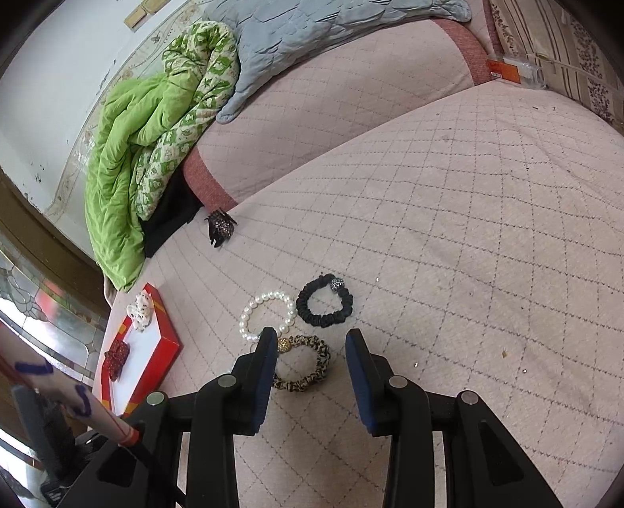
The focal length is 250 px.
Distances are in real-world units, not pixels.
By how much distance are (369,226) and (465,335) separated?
152mm

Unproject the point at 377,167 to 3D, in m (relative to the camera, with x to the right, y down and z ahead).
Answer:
(0.091, -0.121, 0.319)

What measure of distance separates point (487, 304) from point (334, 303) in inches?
5.37

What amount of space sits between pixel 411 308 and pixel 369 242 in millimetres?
87

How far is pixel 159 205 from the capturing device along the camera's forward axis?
570 mm

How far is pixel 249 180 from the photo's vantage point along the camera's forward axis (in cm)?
51.0

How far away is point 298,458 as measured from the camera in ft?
0.461

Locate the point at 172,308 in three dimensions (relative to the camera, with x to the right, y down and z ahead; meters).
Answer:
(-0.255, 0.096, 0.387)

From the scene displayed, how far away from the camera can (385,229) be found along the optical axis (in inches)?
9.65

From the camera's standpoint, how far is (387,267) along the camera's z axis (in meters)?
0.216

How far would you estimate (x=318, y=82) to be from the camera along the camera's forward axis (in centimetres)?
39.7

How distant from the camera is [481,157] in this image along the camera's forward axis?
0.748 feet

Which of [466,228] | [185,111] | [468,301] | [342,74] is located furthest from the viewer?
[185,111]

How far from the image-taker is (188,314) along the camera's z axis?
1.132ft

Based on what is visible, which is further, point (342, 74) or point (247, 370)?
point (342, 74)

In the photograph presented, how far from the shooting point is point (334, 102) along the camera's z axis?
1.357 ft

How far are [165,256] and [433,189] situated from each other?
588mm

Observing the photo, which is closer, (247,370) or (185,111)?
(247,370)

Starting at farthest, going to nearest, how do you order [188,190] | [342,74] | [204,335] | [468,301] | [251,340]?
[188,190] → [342,74] → [204,335] → [251,340] → [468,301]

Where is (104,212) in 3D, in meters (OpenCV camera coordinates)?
(-0.622, -0.140, 0.530)

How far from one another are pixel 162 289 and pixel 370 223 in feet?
1.485

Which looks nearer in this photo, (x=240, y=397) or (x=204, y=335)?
(x=240, y=397)

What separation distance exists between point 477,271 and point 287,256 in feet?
0.697
